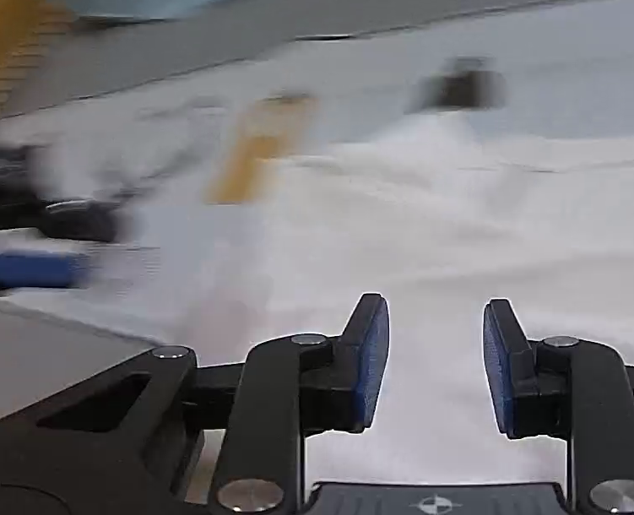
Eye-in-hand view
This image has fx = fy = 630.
| the surface at [618, 150] depth value | 31cm |
| depth offset the surface at [440, 29] relative to the surface at [426, 121] | 6cm |
| the surface at [629, 205] depth value | 29cm |
| the surface at [552, 137] compared to the surface at [114, 290], nearer | the surface at [552, 137] |
| the surface at [601, 376] camera distance | 8cm |
